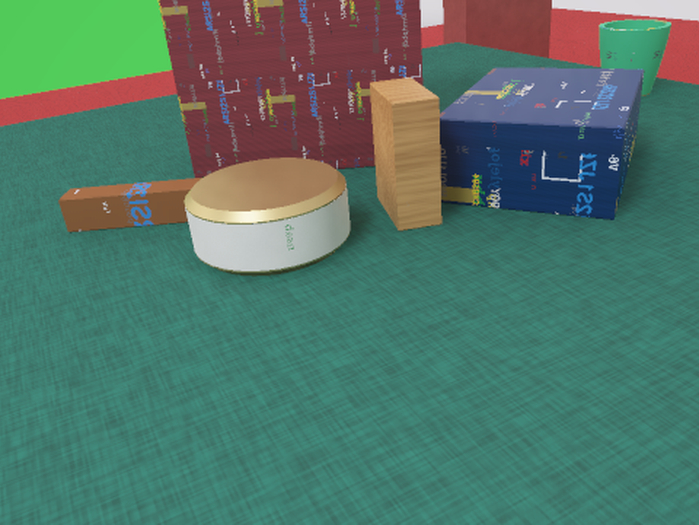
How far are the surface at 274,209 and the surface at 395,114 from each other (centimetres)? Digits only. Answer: 7.8
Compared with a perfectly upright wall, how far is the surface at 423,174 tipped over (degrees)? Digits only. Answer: 0
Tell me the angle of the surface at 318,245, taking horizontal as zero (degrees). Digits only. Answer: 90
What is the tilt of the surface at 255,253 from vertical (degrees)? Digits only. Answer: 0
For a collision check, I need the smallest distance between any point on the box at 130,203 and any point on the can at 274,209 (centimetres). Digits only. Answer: 1.4
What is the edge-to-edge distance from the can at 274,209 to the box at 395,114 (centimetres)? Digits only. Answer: 2.5
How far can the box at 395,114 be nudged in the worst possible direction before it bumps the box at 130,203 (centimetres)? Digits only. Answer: 10.4
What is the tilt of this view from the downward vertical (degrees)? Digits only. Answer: 62
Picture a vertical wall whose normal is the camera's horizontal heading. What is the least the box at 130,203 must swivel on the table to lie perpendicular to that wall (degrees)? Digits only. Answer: 88
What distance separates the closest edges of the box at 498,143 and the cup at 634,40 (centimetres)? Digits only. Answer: 11.7
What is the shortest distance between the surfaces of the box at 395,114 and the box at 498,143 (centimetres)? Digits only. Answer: 0.6
